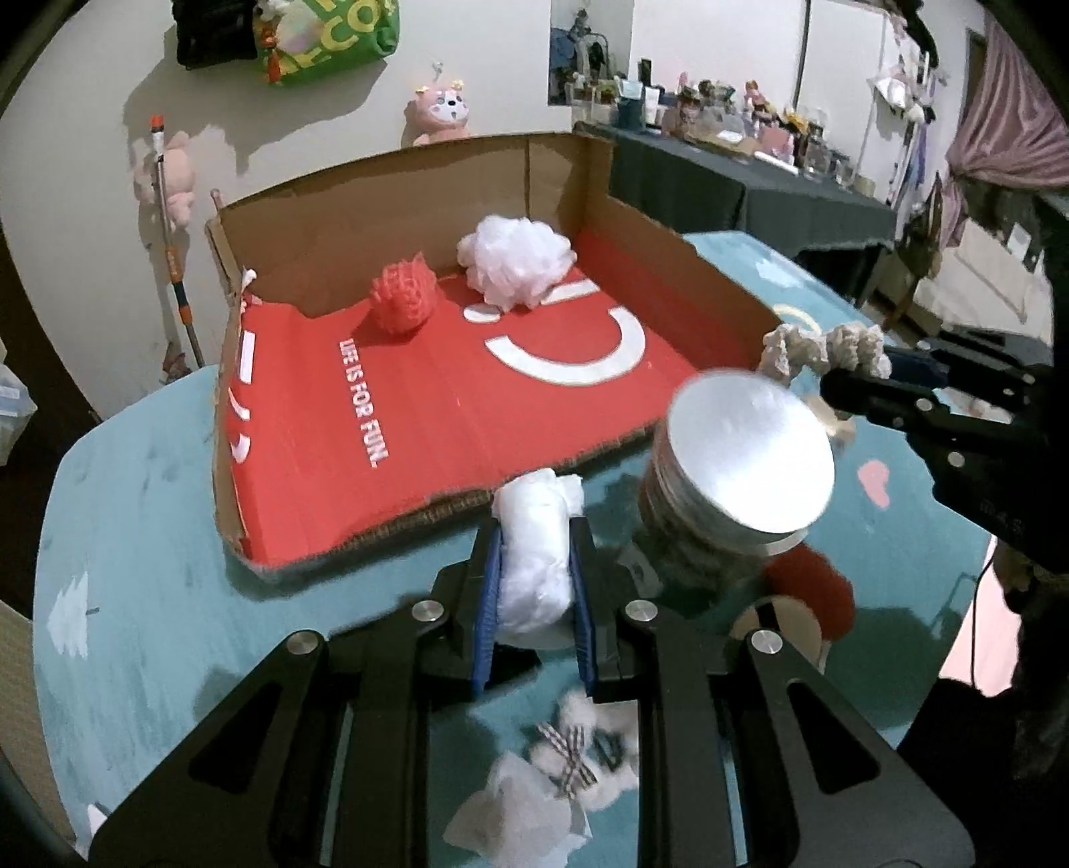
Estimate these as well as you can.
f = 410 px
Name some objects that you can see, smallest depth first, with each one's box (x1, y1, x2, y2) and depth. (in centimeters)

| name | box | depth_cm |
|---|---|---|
| silver lidded jar | [635, 369, 834, 599] | 9.9 |
| crumpled white tissue | [492, 469, 583, 650] | 10.8 |
| crumpled white tissue | [758, 322, 891, 385] | 13.7 |
| crumpled white tissue | [530, 689, 639, 813] | 15.1 |
| red mesh ball | [765, 544, 855, 641] | 17.4 |
| red cardboard box | [214, 134, 778, 571] | 25.6 |
| red mesh ball | [370, 253, 439, 335] | 28.4 |
| crumpled white tissue | [458, 216, 577, 311] | 31.7 |
| pink plush toy | [414, 81, 470, 146] | 79.2 |

